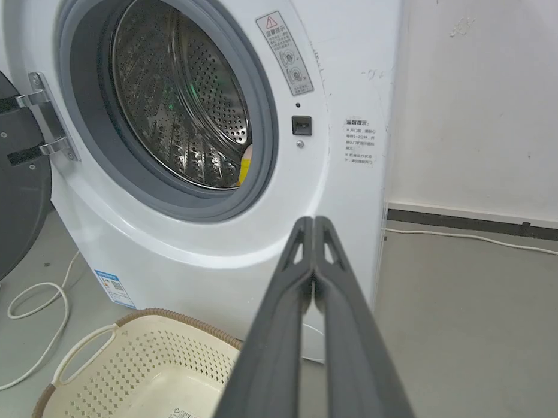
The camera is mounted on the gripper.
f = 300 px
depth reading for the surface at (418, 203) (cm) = 87.1
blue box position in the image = no blue box visible
